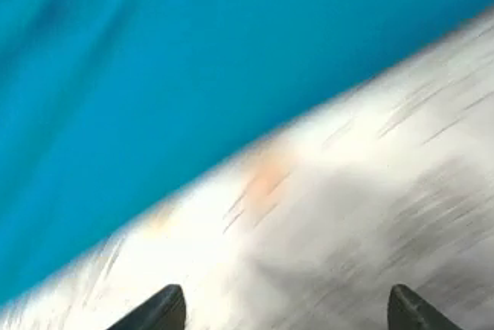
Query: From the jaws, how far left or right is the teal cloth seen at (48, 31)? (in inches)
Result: Left 3 inches
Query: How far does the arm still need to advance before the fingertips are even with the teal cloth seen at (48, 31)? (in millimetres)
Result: Approx. 89 millimetres
